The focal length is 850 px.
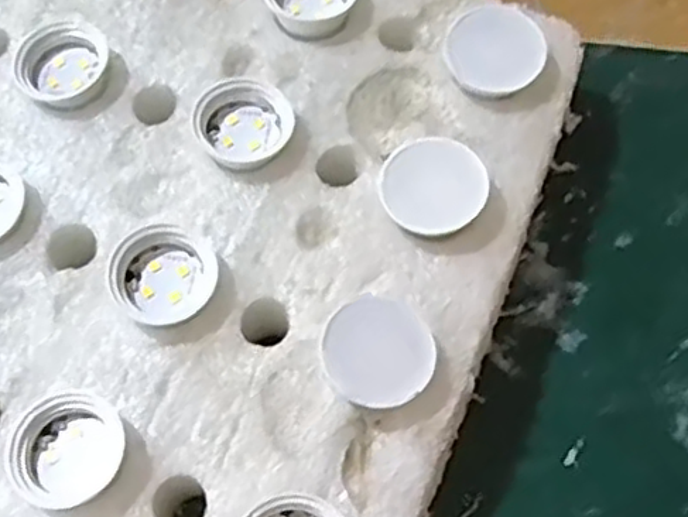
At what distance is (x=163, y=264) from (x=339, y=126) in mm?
79

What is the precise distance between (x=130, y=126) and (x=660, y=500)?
0.219m

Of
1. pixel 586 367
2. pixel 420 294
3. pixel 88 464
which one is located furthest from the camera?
pixel 586 367

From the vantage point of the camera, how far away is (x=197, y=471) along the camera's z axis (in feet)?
0.806

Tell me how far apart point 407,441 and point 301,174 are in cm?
9.7

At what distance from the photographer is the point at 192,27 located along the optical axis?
1.042 feet

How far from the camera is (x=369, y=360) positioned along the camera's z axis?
0.250m

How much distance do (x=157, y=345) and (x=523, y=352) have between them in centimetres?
12.8

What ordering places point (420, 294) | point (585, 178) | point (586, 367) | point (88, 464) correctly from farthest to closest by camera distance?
point (585, 178), point (586, 367), point (420, 294), point (88, 464)

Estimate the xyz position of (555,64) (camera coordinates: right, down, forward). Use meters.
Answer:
(0.075, -0.069, 0.312)

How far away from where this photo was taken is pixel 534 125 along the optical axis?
30.1cm

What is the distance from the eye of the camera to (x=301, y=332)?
0.265 meters

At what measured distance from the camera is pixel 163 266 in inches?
10.80

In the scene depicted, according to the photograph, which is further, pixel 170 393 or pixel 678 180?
pixel 678 180

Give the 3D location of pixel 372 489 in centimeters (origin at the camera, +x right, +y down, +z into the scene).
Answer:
(0.8, 6.7, 24.5)

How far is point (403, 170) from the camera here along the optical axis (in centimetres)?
28.0

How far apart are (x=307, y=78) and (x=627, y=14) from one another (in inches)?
50.90

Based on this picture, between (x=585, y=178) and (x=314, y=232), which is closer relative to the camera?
(x=314, y=232)

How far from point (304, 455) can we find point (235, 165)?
10.3 centimetres

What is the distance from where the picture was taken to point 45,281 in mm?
272

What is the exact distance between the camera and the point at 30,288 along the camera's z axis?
10.65 inches

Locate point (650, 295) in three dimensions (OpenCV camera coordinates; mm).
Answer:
(109, 14, 312)
